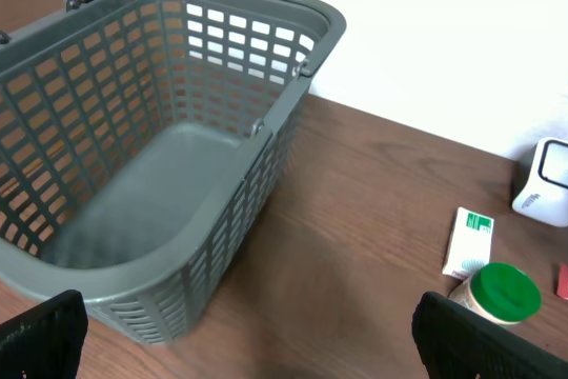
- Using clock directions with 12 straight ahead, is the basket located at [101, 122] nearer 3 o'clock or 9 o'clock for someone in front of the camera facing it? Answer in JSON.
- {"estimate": "3 o'clock"}
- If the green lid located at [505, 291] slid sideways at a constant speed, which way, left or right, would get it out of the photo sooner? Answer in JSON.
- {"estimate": "right"}
